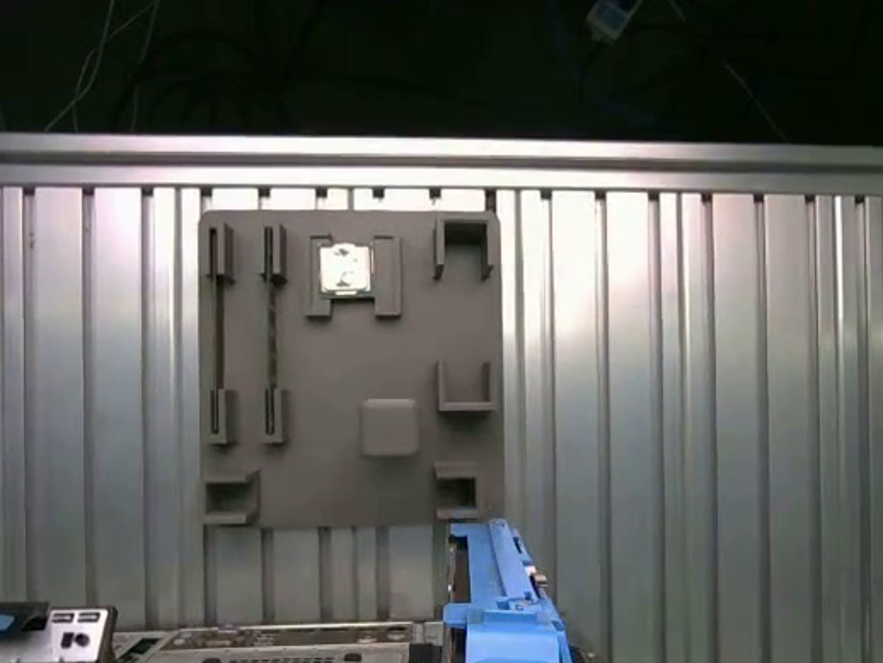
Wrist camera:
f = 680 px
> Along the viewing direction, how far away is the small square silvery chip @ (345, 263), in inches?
17.7 in
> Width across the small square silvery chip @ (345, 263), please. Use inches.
1.4 in
